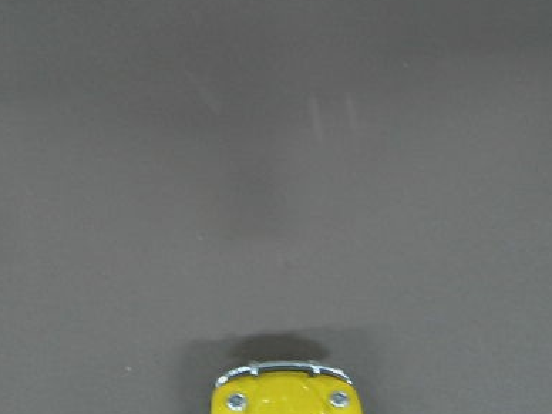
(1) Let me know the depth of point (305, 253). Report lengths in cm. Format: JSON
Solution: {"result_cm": 22.0}
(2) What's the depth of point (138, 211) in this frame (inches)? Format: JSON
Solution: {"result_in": 8.4}
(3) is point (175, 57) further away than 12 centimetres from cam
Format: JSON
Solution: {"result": true}
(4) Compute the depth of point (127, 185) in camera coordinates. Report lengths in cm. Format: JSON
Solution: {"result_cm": 21.1}
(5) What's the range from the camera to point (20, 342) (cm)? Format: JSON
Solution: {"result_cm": 21.4}
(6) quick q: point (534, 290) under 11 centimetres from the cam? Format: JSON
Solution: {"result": false}
